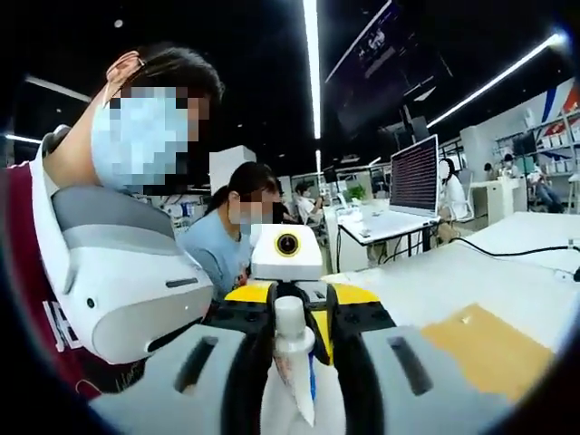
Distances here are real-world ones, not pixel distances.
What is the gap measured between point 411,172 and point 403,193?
0.10m

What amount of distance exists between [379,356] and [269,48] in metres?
2.76

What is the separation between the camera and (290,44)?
1810 millimetres

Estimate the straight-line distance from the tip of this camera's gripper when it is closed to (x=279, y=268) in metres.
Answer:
0.07

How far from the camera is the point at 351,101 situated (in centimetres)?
77.3

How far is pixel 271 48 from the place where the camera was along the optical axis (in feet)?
6.08

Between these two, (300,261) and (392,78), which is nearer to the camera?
(300,261)

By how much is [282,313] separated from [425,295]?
361mm

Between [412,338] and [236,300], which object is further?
[236,300]

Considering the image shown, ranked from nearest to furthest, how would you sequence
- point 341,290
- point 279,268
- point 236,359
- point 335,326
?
point 236,359
point 335,326
point 341,290
point 279,268

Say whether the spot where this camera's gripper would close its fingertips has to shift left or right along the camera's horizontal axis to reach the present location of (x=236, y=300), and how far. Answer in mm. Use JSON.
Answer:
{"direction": "left", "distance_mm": 44}

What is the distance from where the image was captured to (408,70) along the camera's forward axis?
0.43 meters

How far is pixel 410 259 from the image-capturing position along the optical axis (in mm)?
506

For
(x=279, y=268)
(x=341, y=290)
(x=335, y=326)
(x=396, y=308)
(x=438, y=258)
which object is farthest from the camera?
(x=438, y=258)

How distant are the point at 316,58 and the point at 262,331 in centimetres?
245.3

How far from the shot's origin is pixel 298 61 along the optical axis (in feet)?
6.96

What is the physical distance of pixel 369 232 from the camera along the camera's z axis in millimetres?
521

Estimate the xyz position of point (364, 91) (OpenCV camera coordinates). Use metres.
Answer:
(0.280, -0.471, 0.663)

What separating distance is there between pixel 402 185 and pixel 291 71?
2.54 metres

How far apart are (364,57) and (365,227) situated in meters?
0.67

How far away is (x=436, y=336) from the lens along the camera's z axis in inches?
5.90

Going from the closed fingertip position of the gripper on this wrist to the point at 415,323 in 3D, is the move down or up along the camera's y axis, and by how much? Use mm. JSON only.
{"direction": "down", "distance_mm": 142}

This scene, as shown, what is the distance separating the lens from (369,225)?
612mm

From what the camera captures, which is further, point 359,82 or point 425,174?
point 359,82

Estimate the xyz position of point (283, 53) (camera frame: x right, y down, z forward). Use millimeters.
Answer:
(-190, -1997, 1967)

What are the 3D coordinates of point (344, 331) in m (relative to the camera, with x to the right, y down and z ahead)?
(0.019, 0.050, 0.062)

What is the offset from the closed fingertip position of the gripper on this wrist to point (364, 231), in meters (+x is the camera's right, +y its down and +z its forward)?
(0.190, 0.027, 0.418)
